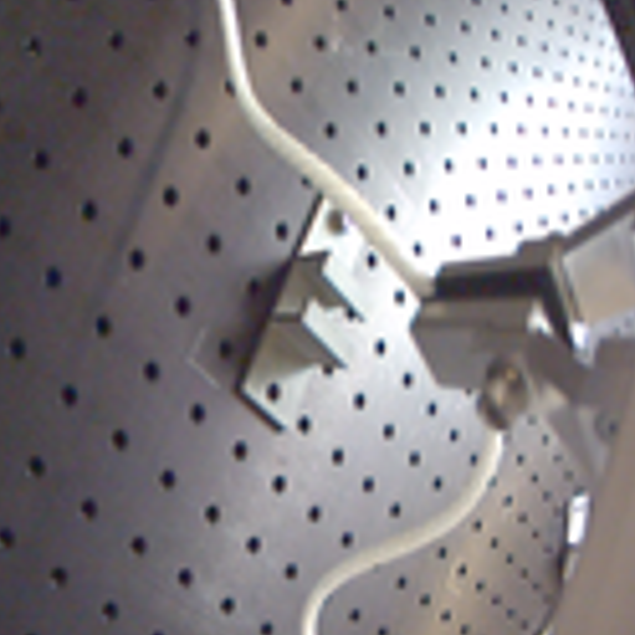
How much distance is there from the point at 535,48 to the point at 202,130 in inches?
11.26

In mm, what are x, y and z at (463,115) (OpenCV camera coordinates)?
(92, -96, 324)

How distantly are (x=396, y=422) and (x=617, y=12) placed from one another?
87.6cm

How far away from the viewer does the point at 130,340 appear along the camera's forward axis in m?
0.205

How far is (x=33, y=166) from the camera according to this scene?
18.2 centimetres

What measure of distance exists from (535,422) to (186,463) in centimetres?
26.4

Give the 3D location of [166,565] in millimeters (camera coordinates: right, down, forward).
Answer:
(-64, 79, 212)

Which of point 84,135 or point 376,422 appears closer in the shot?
point 84,135

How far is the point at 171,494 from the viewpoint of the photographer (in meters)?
0.214

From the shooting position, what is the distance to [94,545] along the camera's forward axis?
0.639 ft

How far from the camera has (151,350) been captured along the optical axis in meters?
0.210

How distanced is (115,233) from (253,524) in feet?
0.374

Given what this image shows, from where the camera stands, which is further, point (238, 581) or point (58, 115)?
point (238, 581)

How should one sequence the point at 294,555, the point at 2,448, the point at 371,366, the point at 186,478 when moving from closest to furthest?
the point at 2,448 < the point at 186,478 < the point at 294,555 < the point at 371,366

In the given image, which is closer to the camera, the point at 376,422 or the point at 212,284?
the point at 212,284

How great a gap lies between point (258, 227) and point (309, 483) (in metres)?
0.094

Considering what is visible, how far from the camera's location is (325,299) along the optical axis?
0.245 metres

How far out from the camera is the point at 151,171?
0.210 metres

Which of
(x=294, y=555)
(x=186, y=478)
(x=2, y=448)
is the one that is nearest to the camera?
(x=2, y=448)

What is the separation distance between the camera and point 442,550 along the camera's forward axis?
31.7 cm

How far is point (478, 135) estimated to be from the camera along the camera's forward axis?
33.2 cm

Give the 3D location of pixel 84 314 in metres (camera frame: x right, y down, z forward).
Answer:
(-0.090, -0.001, 0.194)

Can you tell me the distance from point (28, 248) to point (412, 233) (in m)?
0.197
